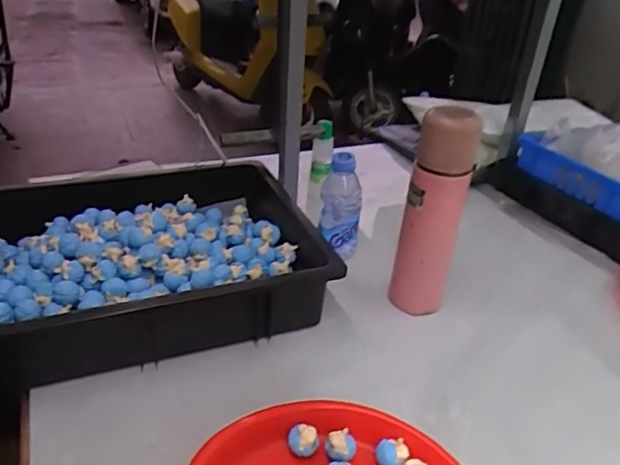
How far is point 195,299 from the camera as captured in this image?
0.544 meters

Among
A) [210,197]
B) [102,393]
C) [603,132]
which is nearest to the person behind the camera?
[102,393]

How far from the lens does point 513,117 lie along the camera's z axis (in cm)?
94.7

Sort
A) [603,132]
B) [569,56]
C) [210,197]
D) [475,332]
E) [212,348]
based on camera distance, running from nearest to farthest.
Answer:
[212,348], [475,332], [210,197], [603,132], [569,56]

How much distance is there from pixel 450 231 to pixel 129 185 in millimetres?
423

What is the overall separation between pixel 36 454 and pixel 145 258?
0.223 meters

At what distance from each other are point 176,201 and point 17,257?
0.725ft

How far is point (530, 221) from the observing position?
92.0cm

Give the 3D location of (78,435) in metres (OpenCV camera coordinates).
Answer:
(-0.226, 0.198, 0.524)

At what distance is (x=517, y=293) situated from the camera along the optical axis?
29.98 inches

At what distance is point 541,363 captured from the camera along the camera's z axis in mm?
662

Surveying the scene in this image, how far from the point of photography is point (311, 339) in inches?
24.91

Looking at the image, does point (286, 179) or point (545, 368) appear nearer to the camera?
point (545, 368)

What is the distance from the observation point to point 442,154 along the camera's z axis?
588 millimetres

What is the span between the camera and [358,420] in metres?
0.514

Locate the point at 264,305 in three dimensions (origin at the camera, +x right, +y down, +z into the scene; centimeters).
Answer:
(-4.9, 7.8, 58.9)

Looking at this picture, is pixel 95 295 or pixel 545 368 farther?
pixel 545 368

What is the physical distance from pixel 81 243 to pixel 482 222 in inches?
23.23

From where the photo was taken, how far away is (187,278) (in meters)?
0.628

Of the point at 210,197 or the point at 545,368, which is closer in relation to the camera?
the point at 545,368

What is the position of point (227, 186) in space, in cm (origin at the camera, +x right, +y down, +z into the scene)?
(-12.2, -6.8, 81.0)

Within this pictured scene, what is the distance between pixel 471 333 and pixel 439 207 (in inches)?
6.73

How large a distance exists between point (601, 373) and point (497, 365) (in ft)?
0.389
